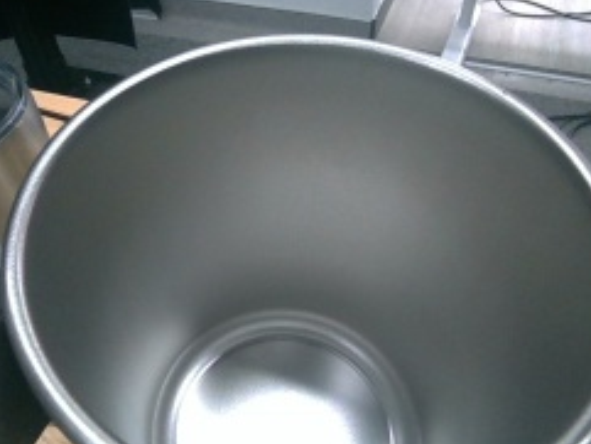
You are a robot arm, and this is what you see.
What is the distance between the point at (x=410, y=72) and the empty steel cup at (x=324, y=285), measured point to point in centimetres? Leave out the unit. 5.1
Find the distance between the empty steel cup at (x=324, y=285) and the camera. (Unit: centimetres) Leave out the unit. 12.2
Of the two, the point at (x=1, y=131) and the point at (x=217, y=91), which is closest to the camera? point at (x=217, y=91)
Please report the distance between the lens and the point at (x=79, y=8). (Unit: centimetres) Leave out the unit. 134.3
